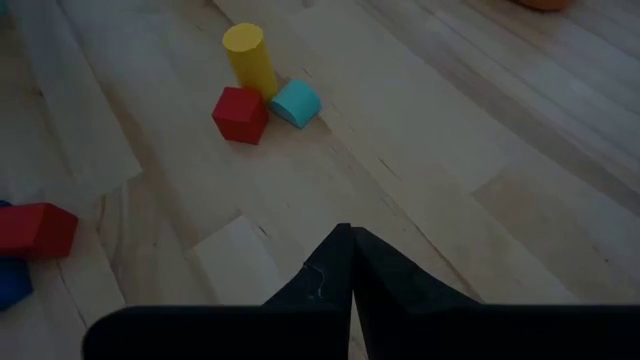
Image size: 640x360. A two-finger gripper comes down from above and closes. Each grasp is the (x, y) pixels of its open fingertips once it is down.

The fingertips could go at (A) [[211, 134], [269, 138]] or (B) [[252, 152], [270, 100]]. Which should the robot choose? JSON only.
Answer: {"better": "A", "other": "blocked"}

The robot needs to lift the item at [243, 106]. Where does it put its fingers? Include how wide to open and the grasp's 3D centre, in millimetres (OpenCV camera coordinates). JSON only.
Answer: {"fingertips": [[199, 121], [289, 132]], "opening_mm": 76, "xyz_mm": [-64, -45, 260]}

